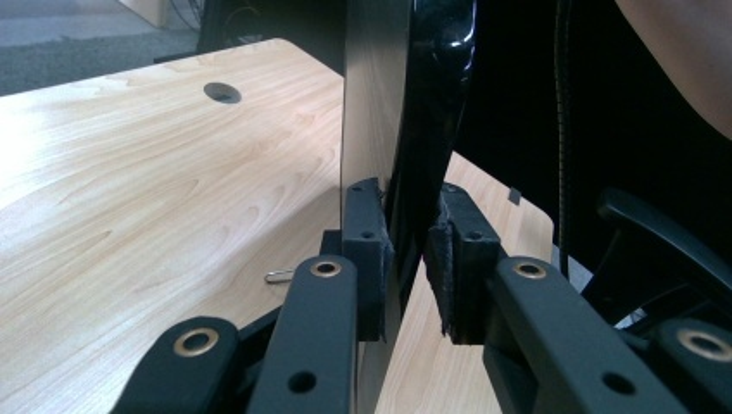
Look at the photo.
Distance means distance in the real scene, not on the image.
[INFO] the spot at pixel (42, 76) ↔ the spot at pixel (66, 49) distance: 21.0 cm
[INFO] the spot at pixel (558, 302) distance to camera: 6.5 cm
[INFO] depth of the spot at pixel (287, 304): 6.4 cm
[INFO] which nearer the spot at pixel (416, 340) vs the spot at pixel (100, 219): the spot at pixel (100, 219)
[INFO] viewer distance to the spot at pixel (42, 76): 126.4 cm
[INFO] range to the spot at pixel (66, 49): 140.3 cm
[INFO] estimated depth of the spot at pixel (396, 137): 8.2 cm
